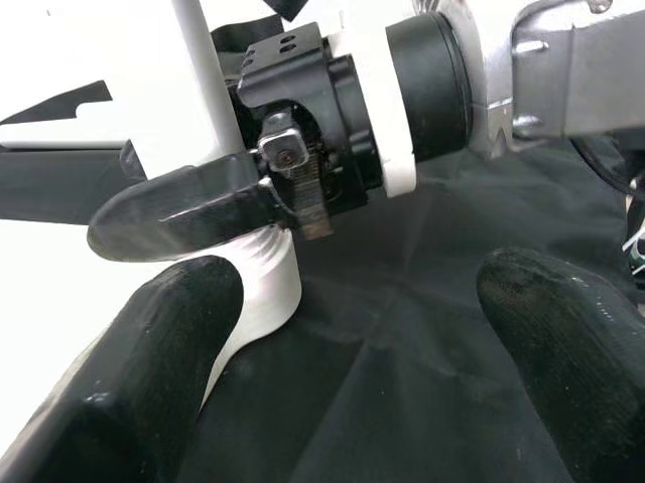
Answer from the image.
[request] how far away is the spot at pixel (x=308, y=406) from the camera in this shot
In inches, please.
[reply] 6.8 inches
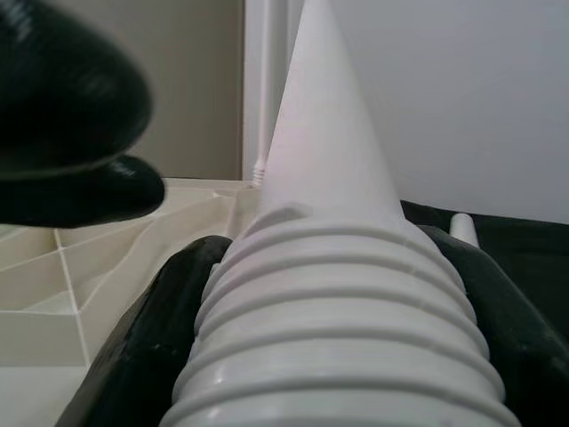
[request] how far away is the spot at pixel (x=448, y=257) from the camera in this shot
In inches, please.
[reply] 2.8 inches
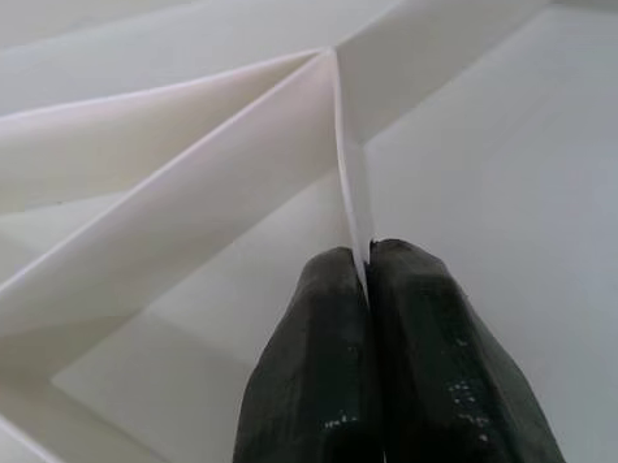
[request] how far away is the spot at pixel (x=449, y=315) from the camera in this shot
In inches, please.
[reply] 2.6 inches
